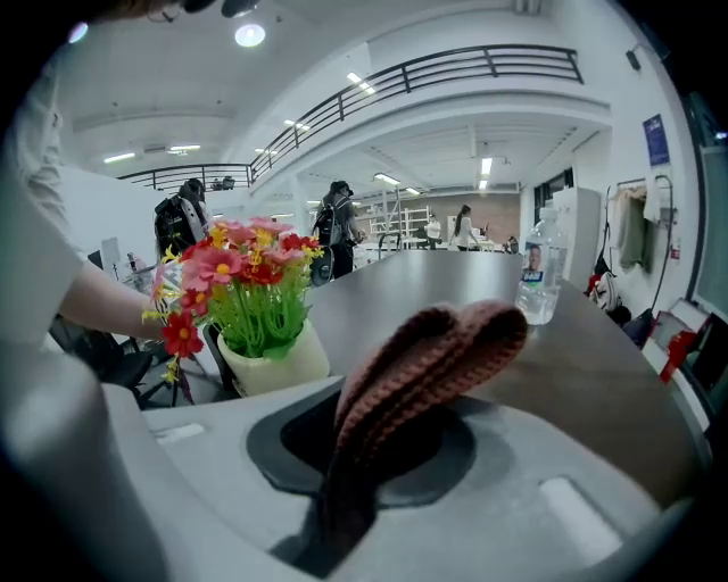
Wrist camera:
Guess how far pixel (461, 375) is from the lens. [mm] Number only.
61
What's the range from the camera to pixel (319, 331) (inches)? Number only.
11.7
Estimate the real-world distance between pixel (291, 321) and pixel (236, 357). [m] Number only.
0.064
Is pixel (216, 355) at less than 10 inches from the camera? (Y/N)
Y
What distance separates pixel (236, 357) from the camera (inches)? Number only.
5.1
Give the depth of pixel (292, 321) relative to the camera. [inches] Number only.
6.3
